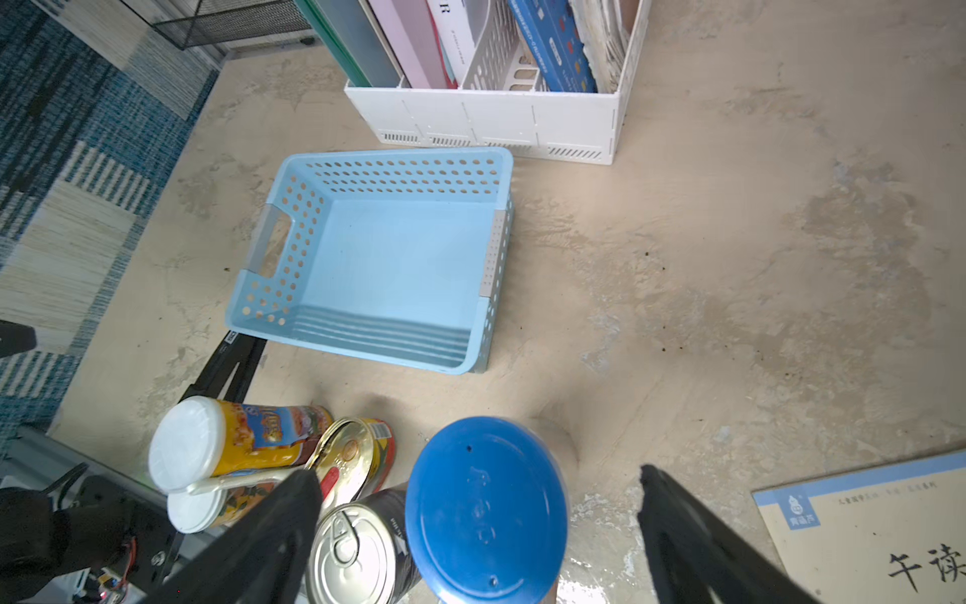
(1) Looking at this frame, how far are the fingertips from the light blue basket at [398, 262] (centimetres)? Tell me briefly.
Solution: My estimate: 36.8 cm.
(2) Tell me the sideways distance I'd have to cover to line up with the blue-lidded tube at [486, 507]. Use centimetres. Answer in a sentence.
Solution: That's 0.3 cm to the right.
(3) How far away does the booklet at [862, 527] sit from the point where this was shot (centimetres)? Tell me briefly.
Solution: Maybe 24.6 cm.
(4) Give the up/down error between the gripper's forward axis and the pull-tab can at [355, 554], measured in the wrist camera view. Use centimetres. Answer in a sentence.
Solution: Go 16.8 cm down.
(5) Tell me whether the oval gold tin at [350, 449] is left or right of the end effector. Tell me briefly.
Solution: Left, that's it.
(6) Along the line the hand is pointing, how far ahead of the fingertips does the pull-tab can at [355, 554] lie (centimetres)? Tell me briefly.
Solution: Around 7.5 cm forward.
(7) Looking at the gripper, is the pull-tab can at [355, 554] off to its left or its right? Tell me briefly.
Solution: Going by the photo, left.
(8) Does the booklet at [862, 527] sit on the left-hand side of the gripper in this picture? Answer yes or no.
Solution: No.
